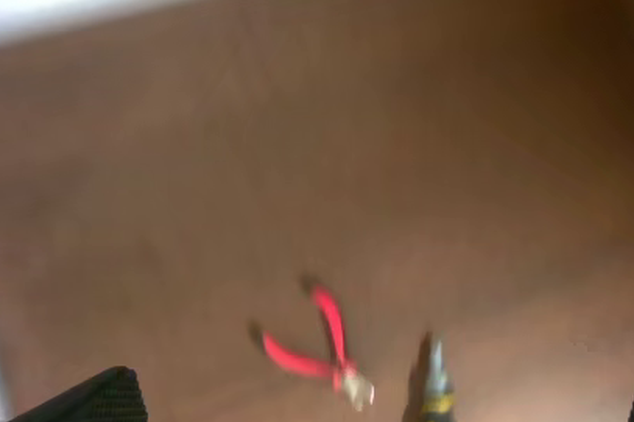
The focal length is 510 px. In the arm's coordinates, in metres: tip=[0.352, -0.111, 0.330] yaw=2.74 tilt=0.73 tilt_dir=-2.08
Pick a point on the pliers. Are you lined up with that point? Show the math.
Pliers: at (351, 383)
Where the gripper would land, going straight down: (347, 369)
Offset right in the picture ≈ 0.003 m
Offset up in the picture ≈ -0.012 m
Picture right, in the arm's axes = (cos(yaw), sin(yaw)) = (cos(2.74), sin(2.74)) = (-0.920, 0.391)
Picture up, in the arm's axes = (-sin(yaw), cos(yaw)) = (-0.391, -0.920)
Move = offset right × picture right + offset up × picture up = 0.003 × (-0.920, 0.391) + (-0.012) × (-0.391, -0.920) = (0.002, 0.012) m
Target = tip + move = (0.352, -0.111) + (0.002, 0.012) = (0.354, -0.099) m
Length of the move = √(0.002² + 0.012²) = 0.012 m
Lined up (within 0.02 m)? 0.012 < 0.02, so yes
